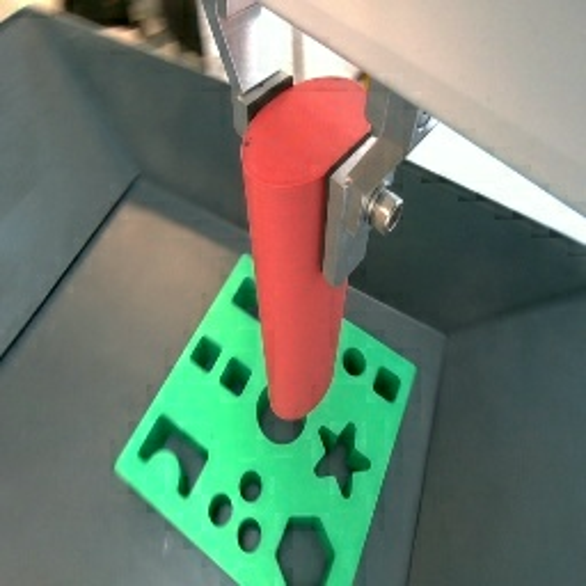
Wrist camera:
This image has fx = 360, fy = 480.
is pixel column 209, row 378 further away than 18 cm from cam yes
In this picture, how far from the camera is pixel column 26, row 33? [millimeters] 461 mm
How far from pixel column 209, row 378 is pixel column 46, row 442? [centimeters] 19.3 cm
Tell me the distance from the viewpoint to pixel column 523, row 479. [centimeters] 32.6 cm
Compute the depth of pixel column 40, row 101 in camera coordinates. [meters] 0.473 m
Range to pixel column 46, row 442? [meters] 0.392 m
